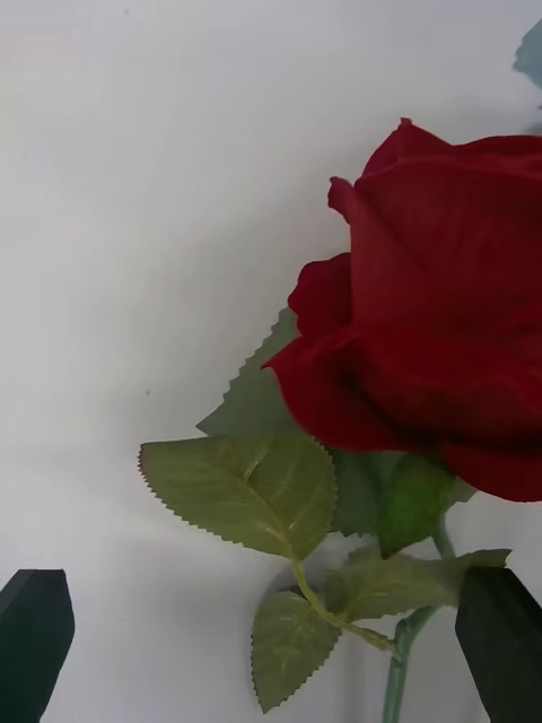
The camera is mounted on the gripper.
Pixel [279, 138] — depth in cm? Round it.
12 centimeters

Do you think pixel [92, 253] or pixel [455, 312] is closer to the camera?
Pixel [455, 312]

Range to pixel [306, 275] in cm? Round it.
12 centimeters

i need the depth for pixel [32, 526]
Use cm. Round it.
15 centimeters

